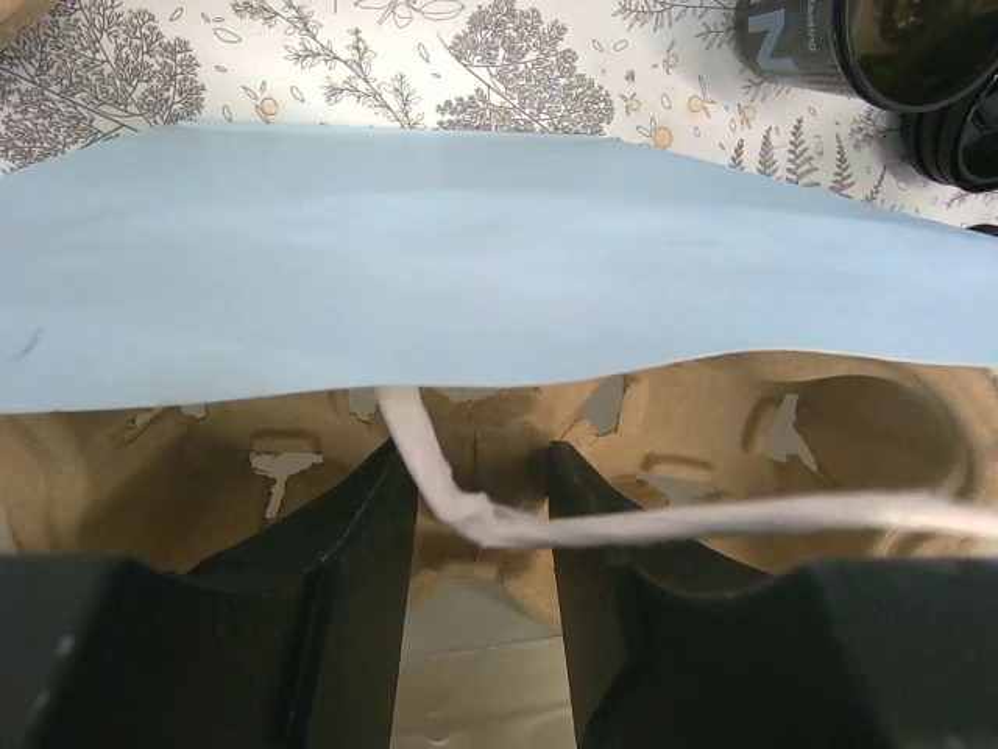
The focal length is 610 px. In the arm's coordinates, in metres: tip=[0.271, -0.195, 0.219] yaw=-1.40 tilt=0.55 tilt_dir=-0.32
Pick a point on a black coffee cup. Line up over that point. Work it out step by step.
Black coffee cup: pixel (913, 55)
Spot straight below the gripper: (481, 454)
Gap right in the picture ≈ 0.240 m
Gap up in the picture ≈ 0.104 m
Picture right, in the arm's axes = (cos(yaw), sin(yaw)) = (cos(-1.40), sin(-1.40)) = (0.170, -0.985)
Picture up, in the arm's axes = (-sin(yaw), cos(yaw)) = (0.985, 0.170)
Move = gap right × picture right + gap up × picture up = 0.240 × (0.170, -0.985) + 0.104 × (0.985, 0.170) = (0.143, -0.219) m
Goal = tip + move = (0.271, -0.195) + (0.143, -0.219) = (0.414, -0.414) m
Length of the move = √(0.143² + (-0.219)²) = 0.262 m
Lined up already (within 0.02 m)? 0.262 ≥ 0.02, so no
